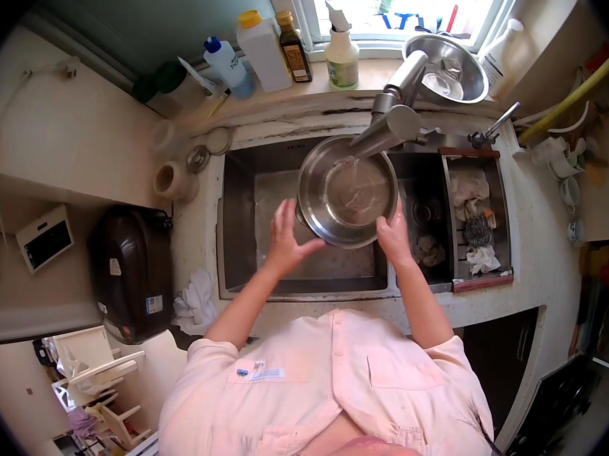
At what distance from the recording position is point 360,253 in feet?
2.410

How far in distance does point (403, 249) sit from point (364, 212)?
155 mm

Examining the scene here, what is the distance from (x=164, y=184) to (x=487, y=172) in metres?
0.907

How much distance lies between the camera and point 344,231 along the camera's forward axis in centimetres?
50.2

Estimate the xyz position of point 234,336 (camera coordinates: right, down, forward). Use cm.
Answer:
(-13.0, 19.7, 38.2)

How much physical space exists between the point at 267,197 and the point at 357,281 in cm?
41.7

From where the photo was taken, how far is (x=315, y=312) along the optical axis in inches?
20.74

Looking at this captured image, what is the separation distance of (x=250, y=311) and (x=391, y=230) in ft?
0.959

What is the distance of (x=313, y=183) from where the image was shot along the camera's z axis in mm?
563

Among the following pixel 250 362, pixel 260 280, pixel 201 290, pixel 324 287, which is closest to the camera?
pixel 250 362

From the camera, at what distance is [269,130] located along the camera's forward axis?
59.3 centimetres

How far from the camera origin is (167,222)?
1.897ft

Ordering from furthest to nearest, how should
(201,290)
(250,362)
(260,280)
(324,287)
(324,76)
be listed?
(324,287), (201,290), (324,76), (260,280), (250,362)

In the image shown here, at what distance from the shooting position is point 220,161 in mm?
610

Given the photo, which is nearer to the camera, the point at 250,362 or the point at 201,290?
the point at 250,362

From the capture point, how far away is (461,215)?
530 millimetres

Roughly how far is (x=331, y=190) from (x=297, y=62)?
321mm

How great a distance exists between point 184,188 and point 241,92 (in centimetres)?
29.0

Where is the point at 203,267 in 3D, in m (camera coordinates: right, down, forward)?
(-0.276, 0.107, 0.587)

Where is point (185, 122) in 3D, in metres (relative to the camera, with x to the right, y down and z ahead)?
(-0.361, -0.322, 0.590)

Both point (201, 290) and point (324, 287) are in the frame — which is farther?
point (324, 287)

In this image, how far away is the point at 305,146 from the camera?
0.617m

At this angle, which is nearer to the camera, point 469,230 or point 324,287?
point 469,230
